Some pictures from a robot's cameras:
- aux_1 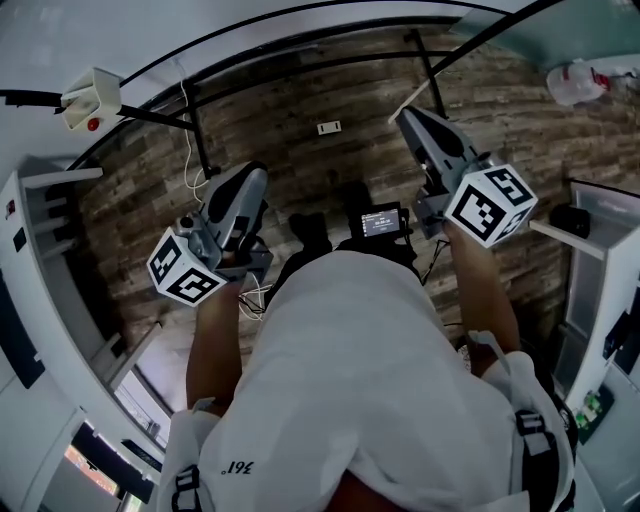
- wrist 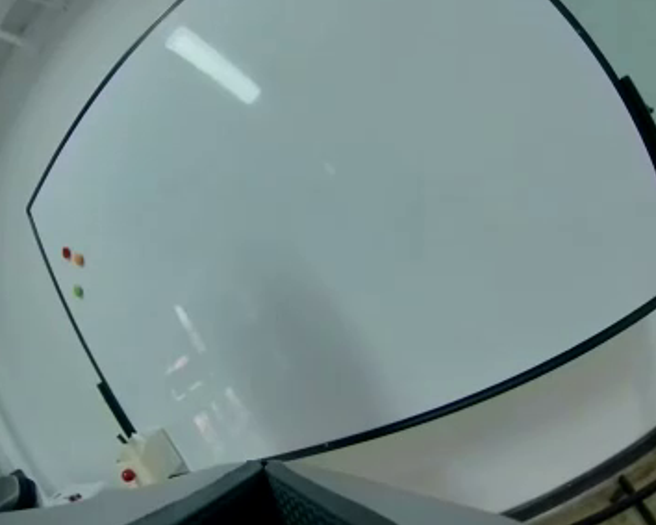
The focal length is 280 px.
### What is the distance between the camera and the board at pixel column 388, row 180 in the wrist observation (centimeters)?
39.0 centimeters.

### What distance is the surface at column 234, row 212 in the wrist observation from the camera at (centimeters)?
43.0 centimeters.

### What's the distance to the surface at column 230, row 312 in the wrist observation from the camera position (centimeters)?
44.2 centimeters.

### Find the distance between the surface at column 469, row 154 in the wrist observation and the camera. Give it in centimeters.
37.0 centimeters.

